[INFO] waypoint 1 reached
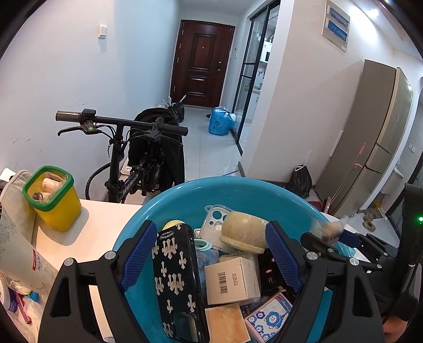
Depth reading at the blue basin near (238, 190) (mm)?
286
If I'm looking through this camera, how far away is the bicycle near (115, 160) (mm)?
513
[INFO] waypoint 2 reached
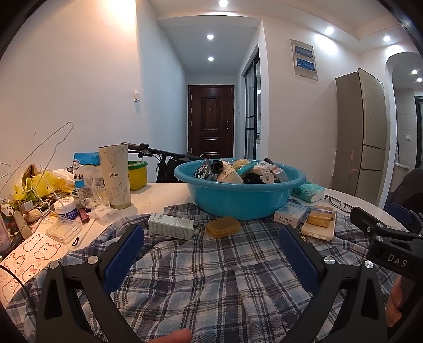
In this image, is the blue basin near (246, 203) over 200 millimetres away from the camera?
yes
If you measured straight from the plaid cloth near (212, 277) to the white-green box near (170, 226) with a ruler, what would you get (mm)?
112
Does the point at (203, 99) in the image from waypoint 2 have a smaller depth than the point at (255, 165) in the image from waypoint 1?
no
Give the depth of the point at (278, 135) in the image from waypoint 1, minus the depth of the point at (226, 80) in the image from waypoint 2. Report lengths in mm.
-2352
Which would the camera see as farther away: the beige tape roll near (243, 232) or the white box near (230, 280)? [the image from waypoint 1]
beige tape roll
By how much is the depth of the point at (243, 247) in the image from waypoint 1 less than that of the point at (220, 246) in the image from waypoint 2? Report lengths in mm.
80
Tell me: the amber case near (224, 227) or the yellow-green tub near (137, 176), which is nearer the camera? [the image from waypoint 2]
amber case
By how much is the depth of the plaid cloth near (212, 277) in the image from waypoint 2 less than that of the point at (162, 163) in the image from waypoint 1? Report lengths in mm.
861
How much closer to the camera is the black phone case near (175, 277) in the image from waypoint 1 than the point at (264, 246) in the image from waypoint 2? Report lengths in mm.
110
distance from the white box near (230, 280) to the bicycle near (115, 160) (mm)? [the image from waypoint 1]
544
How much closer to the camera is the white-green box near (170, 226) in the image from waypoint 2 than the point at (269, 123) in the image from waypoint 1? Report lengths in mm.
997
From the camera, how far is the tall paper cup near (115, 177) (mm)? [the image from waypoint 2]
356
